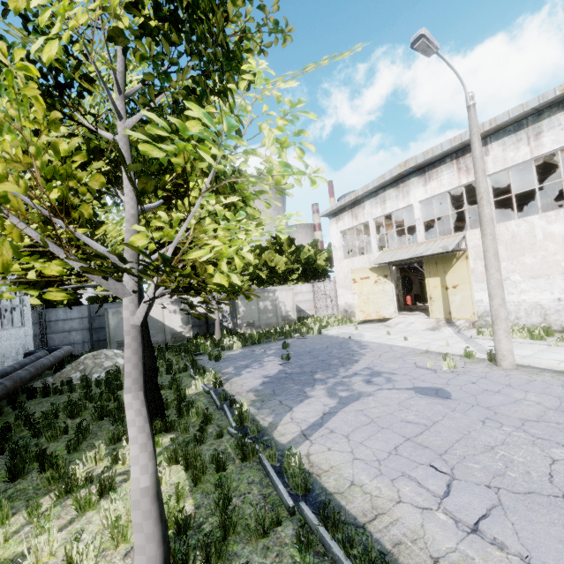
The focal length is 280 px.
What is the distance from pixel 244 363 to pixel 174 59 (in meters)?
11.9

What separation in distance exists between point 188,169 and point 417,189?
1779cm

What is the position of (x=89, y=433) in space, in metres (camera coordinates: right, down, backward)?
(-4.97, 3.93, -7.32)

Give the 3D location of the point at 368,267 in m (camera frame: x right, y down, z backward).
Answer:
(6.45, -1.04, -20.97)

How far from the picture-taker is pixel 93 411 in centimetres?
835

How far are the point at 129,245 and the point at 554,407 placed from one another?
28.6 feet

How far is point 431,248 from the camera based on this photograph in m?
16.6

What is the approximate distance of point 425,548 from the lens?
129 inches

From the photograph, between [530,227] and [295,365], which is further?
[530,227]

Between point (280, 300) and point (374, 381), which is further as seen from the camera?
point (280, 300)

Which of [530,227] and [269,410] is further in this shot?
[530,227]

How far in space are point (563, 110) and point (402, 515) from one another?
16663mm

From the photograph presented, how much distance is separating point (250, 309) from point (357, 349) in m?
11.6

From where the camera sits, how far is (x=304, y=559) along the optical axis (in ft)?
9.83

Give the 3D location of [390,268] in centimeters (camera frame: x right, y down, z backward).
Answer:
(804, -97, -2084)

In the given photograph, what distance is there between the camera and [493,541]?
3.27m

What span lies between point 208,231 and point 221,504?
3.97 m

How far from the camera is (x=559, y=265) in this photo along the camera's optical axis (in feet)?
40.7

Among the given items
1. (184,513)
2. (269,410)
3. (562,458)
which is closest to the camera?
(184,513)

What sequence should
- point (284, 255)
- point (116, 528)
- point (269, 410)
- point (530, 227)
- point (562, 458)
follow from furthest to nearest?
point (284, 255)
point (530, 227)
point (269, 410)
point (562, 458)
point (116, 528)

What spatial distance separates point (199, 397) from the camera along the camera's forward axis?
9.22m

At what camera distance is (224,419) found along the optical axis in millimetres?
7344

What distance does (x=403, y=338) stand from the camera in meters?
14.5
